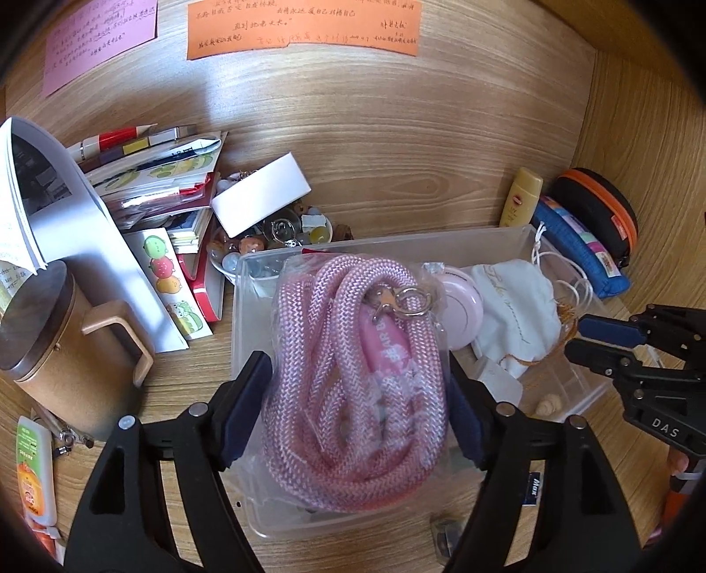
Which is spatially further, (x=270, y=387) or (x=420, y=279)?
(x=420, y=279)

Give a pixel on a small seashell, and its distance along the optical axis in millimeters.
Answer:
[548, 403], 166 millimeters

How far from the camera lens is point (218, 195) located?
173mm

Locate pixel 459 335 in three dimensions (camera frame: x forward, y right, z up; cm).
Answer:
(18.2, 7.5, -3.5)

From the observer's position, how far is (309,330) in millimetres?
114

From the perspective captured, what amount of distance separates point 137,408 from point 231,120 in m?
0.254

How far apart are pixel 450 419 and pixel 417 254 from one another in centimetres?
13.3

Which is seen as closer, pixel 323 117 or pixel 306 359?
pixel 306 359

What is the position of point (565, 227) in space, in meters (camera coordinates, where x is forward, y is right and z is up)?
(0.267, 0.271, 0.076)

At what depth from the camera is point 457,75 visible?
0.206 meters

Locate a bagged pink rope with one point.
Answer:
(357, 374)

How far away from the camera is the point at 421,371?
0.111 meters

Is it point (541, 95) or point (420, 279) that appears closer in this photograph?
point (420, 279)

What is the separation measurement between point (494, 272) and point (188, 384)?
257 millimetres

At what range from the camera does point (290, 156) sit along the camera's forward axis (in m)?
0.173

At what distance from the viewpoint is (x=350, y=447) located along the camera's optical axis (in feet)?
0.298

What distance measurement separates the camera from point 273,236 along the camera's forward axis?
0.652 feet

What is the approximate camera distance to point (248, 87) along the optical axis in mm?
176

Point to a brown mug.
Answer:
(57, 335)

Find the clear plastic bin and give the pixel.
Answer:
(507,231)

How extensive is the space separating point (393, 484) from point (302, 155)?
261 millimetres

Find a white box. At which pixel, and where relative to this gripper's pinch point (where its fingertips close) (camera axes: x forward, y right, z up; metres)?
(260, 198), offset (0.052, -0.067, 0.099)
